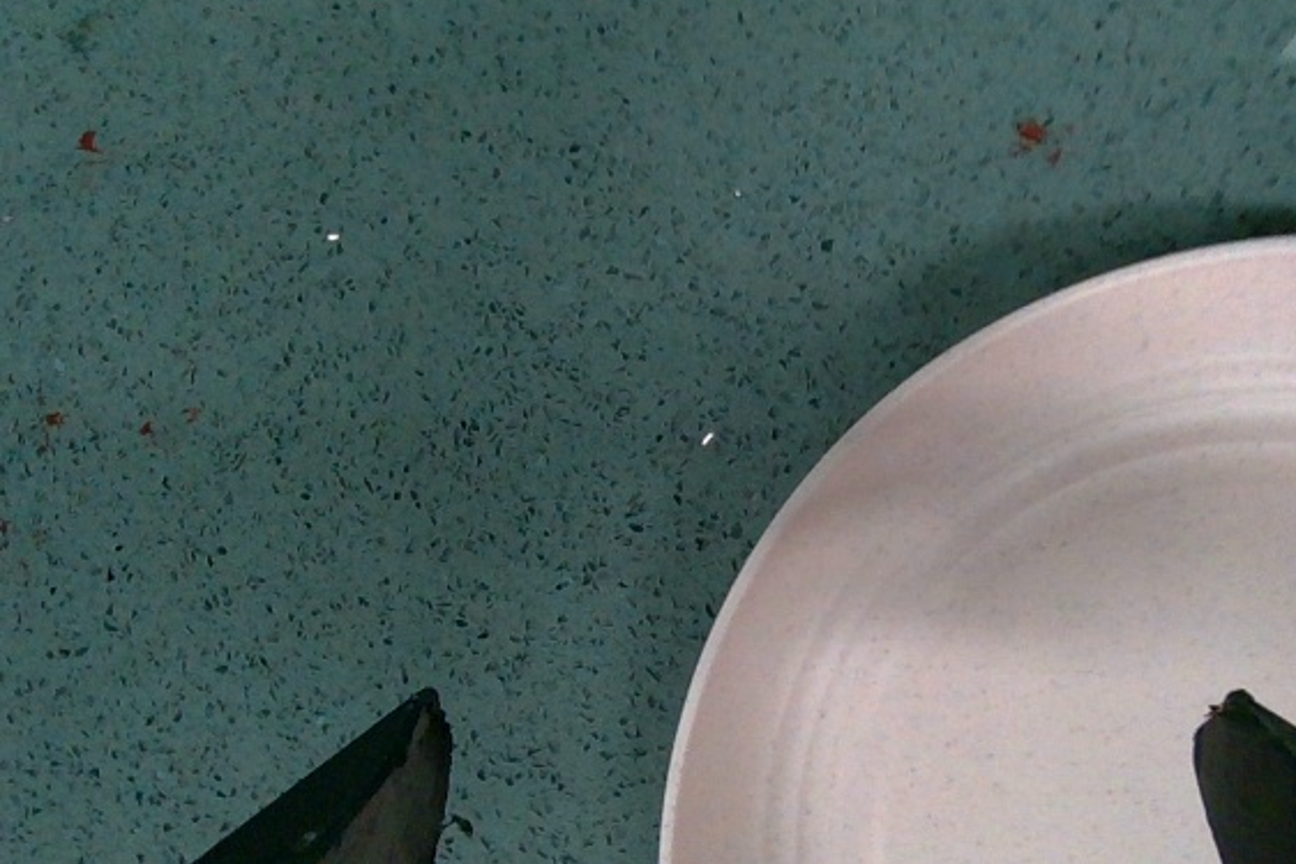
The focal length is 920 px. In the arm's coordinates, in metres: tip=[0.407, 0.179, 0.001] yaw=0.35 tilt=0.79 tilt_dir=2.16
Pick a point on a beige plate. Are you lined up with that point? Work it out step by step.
Beige plate: pixel (1186, 482)
Where the gripper would land if lowered straight down: (872, 741)
Error right in the picture ≈ 0.062 m
Error up in the picture ≈ 0.051 m
Picture right, in the arm's axes = (cos(yaw), sin(yaw)) = (cos(0.35), sin(0.35)) = (0.939, 0.343)
Picture up, in the arm's axes = (-sin(yaw), cos(yaw)) = (-0.343, 0.939)
Move = error right · picture right + error up · picture up = 0.062 · (0.939, 0.343) + 0.051 · (-0.343, 0.939) = (0.041, 0.069) m
Target = tip + move = (0.407, 0.179) + (0.041, 0.069) = (0.448, 0.248) m
Distance to move = √(0.041² + 0.069²) = 0.080 m
Lined up (within 0.02 m)? 0.080 ≥ 0.02, so no
